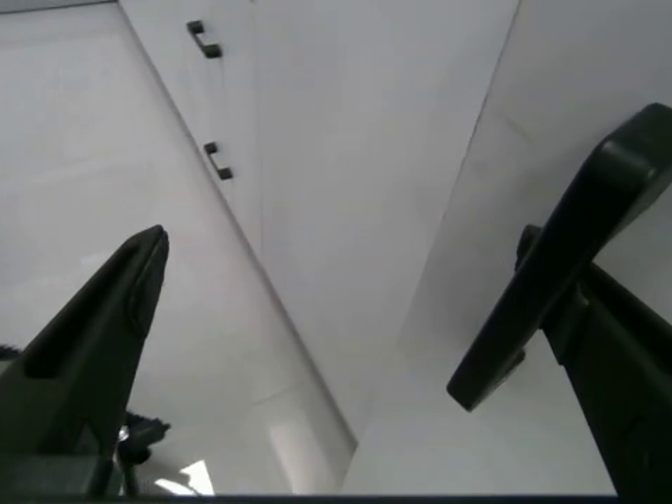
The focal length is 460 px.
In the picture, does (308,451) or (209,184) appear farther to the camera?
(209,184)

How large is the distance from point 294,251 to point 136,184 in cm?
54.1

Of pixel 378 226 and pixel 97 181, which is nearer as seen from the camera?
pixel 378 226

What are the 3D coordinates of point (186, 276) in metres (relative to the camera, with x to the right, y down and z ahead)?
(-0.287, 0.048, 0.867)

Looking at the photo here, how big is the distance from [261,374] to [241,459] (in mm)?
135

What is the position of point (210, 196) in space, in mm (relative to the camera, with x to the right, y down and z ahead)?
(-275, -119, 990)

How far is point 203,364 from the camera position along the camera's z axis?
0.764 metres

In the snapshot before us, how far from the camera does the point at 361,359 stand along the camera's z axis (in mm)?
536

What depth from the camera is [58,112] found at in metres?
1.146

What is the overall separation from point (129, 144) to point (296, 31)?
31.60 inches

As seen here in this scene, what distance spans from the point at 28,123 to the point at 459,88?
1234 mm

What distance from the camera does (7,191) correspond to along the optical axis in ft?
3.214

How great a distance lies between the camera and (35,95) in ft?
3.898

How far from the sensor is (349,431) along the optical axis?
2.301ft

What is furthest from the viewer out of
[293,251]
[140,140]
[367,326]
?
[140,140]

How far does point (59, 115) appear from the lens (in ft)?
3.748

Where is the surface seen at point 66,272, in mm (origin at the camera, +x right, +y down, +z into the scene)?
(-521, 40, 858)

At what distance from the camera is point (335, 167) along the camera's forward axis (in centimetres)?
44.1

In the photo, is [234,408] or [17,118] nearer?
[234,408]

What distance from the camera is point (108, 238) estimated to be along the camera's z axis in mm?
909

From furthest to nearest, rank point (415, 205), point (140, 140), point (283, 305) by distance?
point (140, 140) > point (283, 305) > point (415, 205)

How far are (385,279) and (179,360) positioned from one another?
50.0cm

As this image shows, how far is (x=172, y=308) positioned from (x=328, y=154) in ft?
1.705
